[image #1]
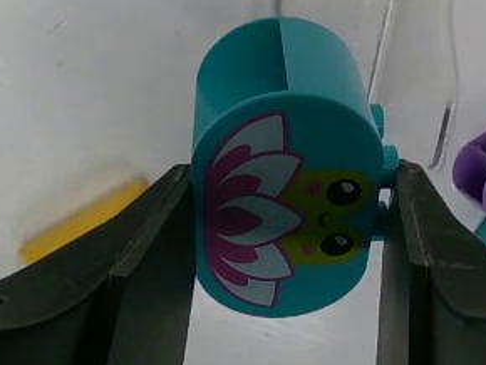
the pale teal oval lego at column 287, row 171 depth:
13 cm
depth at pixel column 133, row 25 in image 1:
28 cm
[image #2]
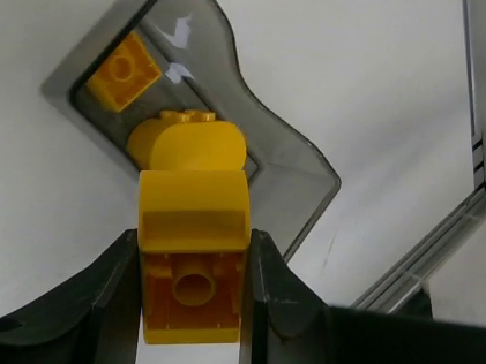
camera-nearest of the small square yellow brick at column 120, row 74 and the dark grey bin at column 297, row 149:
the small square yellow brick
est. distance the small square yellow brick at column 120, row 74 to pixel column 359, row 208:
26 cm
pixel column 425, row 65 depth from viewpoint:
42 cm
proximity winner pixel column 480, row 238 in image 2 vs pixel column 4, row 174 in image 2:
pixel column 4, row 174 in image 2
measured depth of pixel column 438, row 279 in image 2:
50 cm
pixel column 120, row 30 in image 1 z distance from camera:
28 cm
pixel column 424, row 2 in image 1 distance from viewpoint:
31 cm
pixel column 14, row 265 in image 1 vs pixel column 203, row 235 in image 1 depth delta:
17 cm
